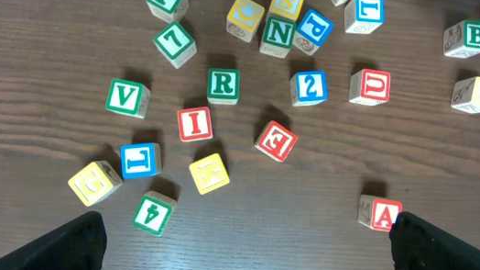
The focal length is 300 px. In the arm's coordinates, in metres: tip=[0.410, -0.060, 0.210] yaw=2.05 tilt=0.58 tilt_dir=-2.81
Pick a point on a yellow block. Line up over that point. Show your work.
Yellow block: pixel (208, 169)
Where the gripper would land: (224, 184)
Gap right in the image ≈ -0.015 m
Gap up in the image ≈ 0.013 m
Image right, in the arm's axes = (cos(yaw), sin(yaw)) = (cos(2.05), sin(2.05)) = (-0.461, 0.887)
Image up, in the arm's axes = (-sin(yaw), cos(yaw)) = (-0.887, -0.461)
Move = gap right × image right + gap up × image up = -0.015 × (-0.461, 0.887) + 0.013 × (-0.887, -0.461) = (-0.005, -0.019) m
New position = tip + move = (0.410, -0.060) + (-0.005, -0.019) = (0.405, -0.079) m
Distance to move = √((-0.005)² + (-0.019)²) = 0.01965 m
Lined up to begin with (within 0.02 m)? 0.01965 < 0.02, so yes
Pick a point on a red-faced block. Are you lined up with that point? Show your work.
Red-faced block: pixel (277, 140)
Where the gripper would land: (224, 184)
Gap right in the image ≈ 0.049 m
Gap up in the image ≈ 0.041 m
Image right, in the arm's axes = (cos(yaw), sin(yaw)) = (cos(2.05), sin(2.05)) = (-0.461, 0.887)
Image up, in the arm's axes = (-sin(yaw), cos(yaw)) = (-0.887, -0.461)
Move = gap right × image right + gap up × image up = 0.049 × (-0.461, 0.887) + 0.041 × (-0.887, -0.461) = (-0.059, 0.025) m
New position = tip + move = (0.410, -0.060) + (-0.059, 0.025) = (0.351, -0.035) m
Distance to move = √((-0.059)² + 0.025²) = 0.064 m
Lined up (within 0.02 m)? 0.064 ≥ 0.02, so no
